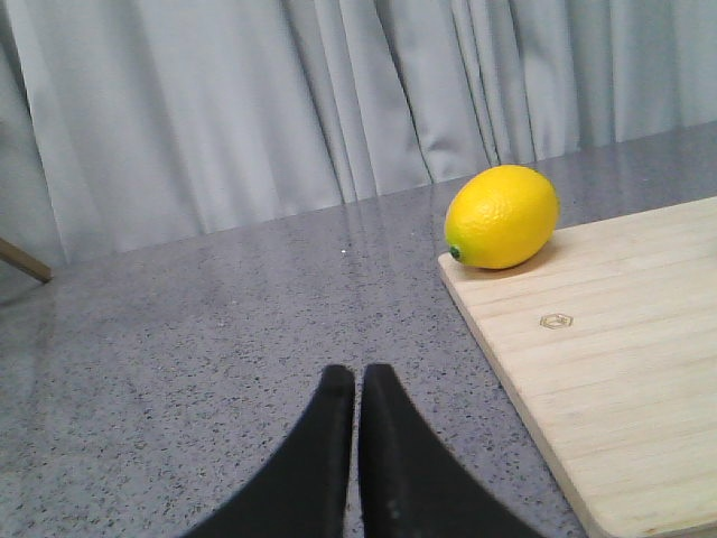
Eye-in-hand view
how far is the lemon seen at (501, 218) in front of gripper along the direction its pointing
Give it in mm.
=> 239 mm
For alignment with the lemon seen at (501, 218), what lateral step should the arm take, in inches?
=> right by 4 in
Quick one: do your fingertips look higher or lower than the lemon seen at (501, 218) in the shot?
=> lower
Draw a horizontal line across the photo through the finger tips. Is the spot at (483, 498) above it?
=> no
